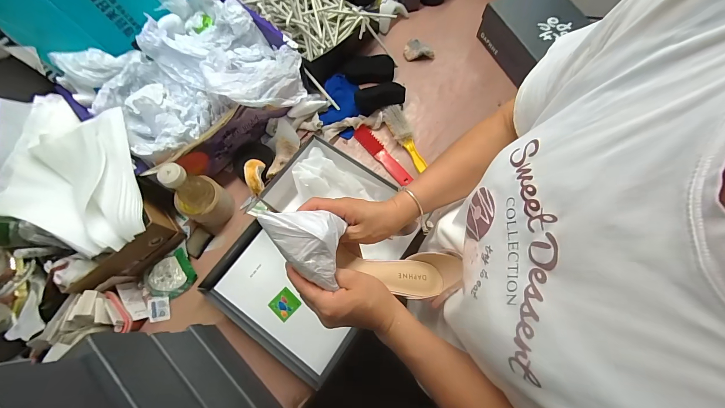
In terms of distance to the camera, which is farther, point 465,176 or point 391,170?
point 391,170

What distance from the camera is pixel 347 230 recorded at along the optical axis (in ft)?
1.272

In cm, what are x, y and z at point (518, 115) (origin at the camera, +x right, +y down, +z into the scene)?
(18.4, -10.4, 36.2)

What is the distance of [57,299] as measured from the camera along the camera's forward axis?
53.3 centimetres

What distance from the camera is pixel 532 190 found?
25.2 cm

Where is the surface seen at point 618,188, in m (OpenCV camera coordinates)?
(0.162, -0.010, 0.194)

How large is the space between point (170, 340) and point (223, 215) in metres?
0.267

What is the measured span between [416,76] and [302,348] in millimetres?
681

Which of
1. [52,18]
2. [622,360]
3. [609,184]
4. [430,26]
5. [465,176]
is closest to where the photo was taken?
[622,360]

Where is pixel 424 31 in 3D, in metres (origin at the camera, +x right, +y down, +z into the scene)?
(0.164, -0.459, 0.818)

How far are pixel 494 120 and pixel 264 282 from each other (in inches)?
20.36

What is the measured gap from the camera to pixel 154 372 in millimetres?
381

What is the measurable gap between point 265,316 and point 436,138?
54.1 centimetres

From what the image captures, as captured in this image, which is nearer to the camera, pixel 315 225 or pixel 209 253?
pixel 315 225

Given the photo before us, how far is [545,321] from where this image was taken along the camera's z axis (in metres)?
0.218

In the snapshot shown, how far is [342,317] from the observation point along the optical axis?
13.32 inches

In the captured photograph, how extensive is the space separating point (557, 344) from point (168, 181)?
1.845 ft

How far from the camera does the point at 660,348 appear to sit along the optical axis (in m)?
0.164

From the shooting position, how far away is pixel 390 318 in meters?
0.352

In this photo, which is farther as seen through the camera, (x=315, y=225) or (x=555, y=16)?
(x=555, y=16)

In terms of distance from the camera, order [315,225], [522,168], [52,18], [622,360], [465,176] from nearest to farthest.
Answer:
[622,360] → [522,168] → [315,225] → [465,176] → [52,18]

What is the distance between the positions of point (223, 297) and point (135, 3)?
602 mm

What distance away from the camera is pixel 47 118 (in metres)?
0.564
